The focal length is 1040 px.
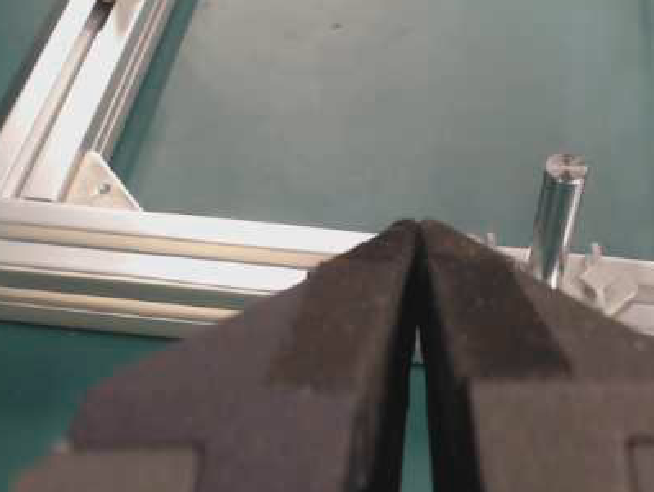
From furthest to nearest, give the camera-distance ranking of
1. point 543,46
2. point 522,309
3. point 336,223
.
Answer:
point 543,46 > point 336,223 > point 522,309

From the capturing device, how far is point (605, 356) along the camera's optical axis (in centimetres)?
8.9

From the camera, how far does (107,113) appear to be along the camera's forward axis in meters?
0.399

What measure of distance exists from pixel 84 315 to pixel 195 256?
41 millimetres

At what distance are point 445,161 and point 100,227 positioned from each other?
0.136 meters

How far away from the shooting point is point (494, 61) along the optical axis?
445 mm

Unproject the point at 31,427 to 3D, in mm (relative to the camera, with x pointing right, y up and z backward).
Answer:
(-92, -56, -331)

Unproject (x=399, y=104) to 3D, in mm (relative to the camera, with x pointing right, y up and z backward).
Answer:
(30, 58, -427)

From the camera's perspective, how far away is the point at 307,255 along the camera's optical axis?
1.121 feet

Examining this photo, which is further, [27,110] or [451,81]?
[451,81]

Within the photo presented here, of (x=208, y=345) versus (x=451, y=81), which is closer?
(x=208, y=345)

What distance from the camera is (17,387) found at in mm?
341

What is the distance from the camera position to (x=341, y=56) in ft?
1.468

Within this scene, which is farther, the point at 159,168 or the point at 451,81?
the point at 451,81

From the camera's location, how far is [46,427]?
0.332 meters

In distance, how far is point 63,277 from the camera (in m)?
0.338

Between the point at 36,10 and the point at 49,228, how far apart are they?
165mm

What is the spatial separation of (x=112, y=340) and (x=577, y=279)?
154 millimetres

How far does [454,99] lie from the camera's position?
0.428m

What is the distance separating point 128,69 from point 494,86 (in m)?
0.150

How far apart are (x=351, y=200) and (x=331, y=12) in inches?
4.66

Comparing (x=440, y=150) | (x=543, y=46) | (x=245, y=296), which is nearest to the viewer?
(x=245, y=296)

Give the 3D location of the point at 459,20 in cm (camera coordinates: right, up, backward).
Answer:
(6.0, 10.1, -46.4)
